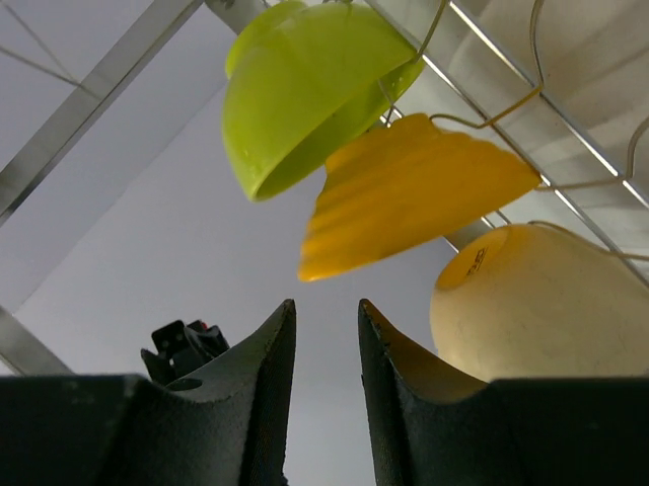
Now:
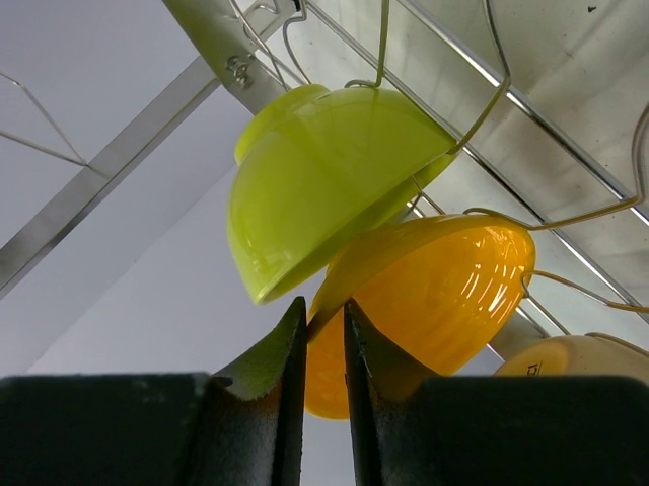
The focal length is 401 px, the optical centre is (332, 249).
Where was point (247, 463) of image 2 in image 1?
on the gripper
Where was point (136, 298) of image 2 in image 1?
[125, 230]
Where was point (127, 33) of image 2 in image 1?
out of view
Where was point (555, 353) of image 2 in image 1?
[500, 242]
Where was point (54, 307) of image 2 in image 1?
[45, 240]
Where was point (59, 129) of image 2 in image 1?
[33, 52]
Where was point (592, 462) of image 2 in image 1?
on the gripper
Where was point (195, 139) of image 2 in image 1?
[172, 65]
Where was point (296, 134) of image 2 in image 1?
[279, 48]
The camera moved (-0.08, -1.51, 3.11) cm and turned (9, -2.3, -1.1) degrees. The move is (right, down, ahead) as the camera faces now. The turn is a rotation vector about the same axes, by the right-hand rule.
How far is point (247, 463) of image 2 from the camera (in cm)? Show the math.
In image 1: it moves with the camera, so can't triangulate
Depth by eye: about 5.0 cm
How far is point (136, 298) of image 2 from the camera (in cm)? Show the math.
In image 1: (125, 230)
Lens distortion: small
With the camera's turn undone = (125, 230) rotated by (-9, 2.3, 1.1) degrees = (144, 289)
Parallax in y = 289 - 298 = -9 px, too small to triangulate
Depth by eye: about 73.2 cm
